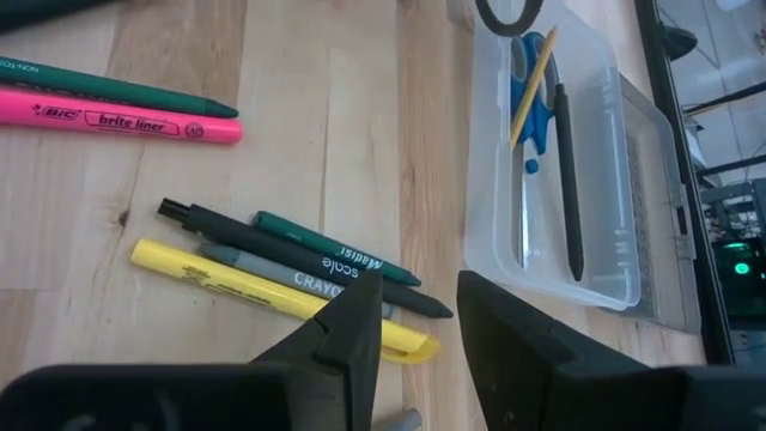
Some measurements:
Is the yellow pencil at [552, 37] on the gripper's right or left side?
Pretty sure it's right.

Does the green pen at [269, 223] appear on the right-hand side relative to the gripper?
Nope.

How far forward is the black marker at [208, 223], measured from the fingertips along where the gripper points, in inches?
Something like 1.5 inches.

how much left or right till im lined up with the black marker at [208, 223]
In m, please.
About 0.076 meters to the left, I think.

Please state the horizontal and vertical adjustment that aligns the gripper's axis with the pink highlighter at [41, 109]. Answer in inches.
Shift 4.6 inches to the left and 1.8 inches up.

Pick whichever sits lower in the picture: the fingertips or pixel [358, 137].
The fingertips are lower in the picture.

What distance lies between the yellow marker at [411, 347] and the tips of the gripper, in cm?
About 8.3 centimeters from the yellow marker at [411, 347].

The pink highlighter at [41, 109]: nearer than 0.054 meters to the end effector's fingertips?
Nope.

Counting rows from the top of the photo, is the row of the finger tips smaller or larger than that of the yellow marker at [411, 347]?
The row number is smaller for the finger tips.

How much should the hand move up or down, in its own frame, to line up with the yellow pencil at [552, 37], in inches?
For the arm to point straight at the yellow pencil at [552, 37], its up/down shift in the gripper frame is 3.2 inches up.

